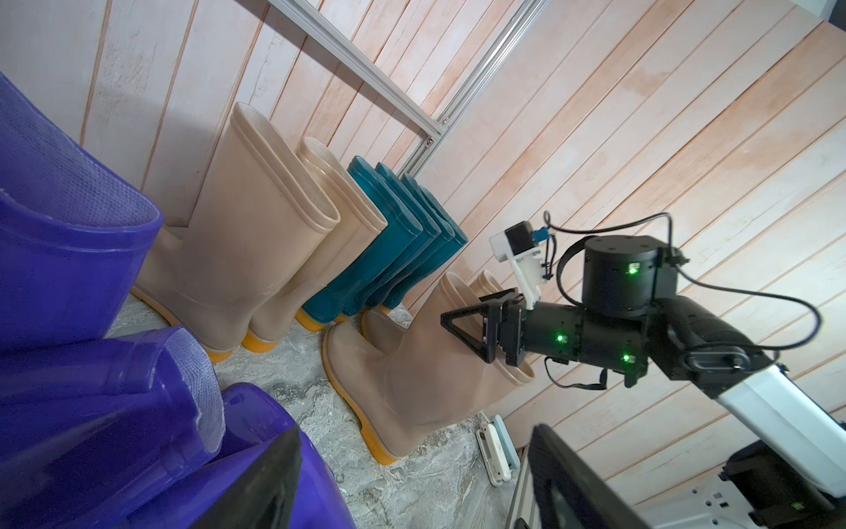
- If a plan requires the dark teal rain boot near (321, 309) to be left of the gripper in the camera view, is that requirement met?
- Yes.
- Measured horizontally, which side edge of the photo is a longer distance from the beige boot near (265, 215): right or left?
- Right.
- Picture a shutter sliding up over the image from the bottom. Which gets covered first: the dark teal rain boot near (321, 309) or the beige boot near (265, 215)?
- The dark teal rain boot.
